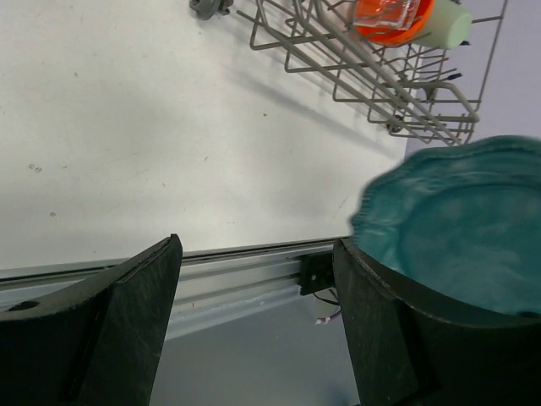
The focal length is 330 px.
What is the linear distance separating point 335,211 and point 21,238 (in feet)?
1.506

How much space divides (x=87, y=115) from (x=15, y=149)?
60 millimetres

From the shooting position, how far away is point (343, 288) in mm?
131

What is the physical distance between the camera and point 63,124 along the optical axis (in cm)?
27.2

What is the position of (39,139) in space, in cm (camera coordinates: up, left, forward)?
(5.3, 18.4, 26.1)

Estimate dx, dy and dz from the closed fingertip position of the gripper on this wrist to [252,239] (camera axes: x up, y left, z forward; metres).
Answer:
(-0.030, 0.017, 0.308)

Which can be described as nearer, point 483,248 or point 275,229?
point 483,248

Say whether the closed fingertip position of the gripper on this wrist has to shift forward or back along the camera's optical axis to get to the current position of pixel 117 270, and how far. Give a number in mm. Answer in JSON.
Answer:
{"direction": "back", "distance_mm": 46}

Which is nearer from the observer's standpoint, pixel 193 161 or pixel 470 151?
pixel 470 151

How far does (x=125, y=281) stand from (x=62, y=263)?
0.245 m

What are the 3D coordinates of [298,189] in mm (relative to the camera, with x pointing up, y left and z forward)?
(25, -45, 509)

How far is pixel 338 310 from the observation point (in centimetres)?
66.4

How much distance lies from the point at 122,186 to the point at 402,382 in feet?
0.992

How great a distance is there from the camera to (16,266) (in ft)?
0.876

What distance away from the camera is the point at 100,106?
0.289 meters

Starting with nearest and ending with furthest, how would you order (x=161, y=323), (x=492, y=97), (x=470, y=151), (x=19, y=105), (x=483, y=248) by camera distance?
(x=161, y=323) < (x=470, y=151) < (x=483, y=248) < (x=19, y=105) < (x=492, y=97)

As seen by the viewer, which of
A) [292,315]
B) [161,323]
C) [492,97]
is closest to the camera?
[161,323]

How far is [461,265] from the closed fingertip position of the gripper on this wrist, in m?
0.170

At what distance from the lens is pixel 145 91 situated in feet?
1.031

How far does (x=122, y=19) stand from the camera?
0.287 metres

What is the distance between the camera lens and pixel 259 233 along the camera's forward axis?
465mm

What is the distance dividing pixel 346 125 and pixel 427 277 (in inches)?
14.56

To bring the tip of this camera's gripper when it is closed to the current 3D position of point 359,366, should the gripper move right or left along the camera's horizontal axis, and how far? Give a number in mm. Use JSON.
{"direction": "right", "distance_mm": 36}

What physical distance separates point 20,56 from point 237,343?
1.342 ft

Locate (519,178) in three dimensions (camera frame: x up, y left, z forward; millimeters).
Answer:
(15, -143, 187)

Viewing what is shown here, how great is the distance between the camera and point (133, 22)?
0.294m

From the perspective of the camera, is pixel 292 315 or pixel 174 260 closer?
pixel 174 260
